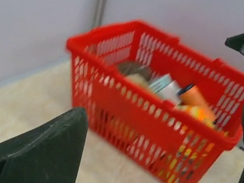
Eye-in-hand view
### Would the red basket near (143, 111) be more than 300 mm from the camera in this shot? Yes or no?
Yes

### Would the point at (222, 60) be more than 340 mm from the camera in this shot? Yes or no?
Yes

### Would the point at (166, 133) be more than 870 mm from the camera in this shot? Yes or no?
No

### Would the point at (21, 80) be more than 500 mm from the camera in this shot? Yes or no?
Yes

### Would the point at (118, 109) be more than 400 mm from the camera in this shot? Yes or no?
Yes

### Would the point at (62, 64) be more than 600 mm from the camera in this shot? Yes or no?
Yes

